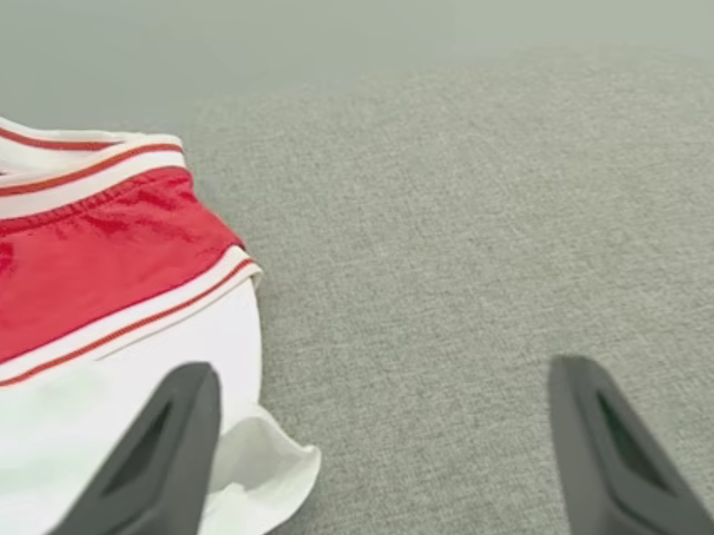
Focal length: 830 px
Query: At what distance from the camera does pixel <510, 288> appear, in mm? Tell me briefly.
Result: The distance between the lens and pixel <510, 288> is 280 mm.
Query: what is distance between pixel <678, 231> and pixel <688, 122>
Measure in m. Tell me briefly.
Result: The Euclidean distance from pixel <678, 231> to pixel <688, 122> measures 0.103 m.
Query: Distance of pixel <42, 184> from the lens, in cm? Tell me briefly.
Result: Pixel <42, 184> sits 30.8 cm from the camera.
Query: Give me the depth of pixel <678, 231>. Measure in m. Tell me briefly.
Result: Pixel <678, 231> is at a depth of 0.306 m.
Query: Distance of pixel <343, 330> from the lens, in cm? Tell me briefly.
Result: Seen from the camera, pixel <343, 330> lies at a depth of 26.4 cm.
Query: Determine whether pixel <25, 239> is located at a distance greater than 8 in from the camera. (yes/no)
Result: Yes.
